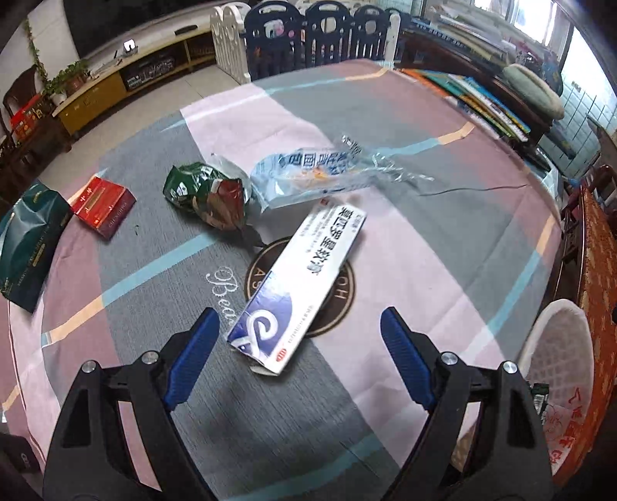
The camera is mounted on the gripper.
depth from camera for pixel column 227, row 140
0.250 m
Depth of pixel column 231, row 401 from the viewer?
0.132 m
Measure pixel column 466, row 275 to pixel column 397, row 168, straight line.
0.131 m
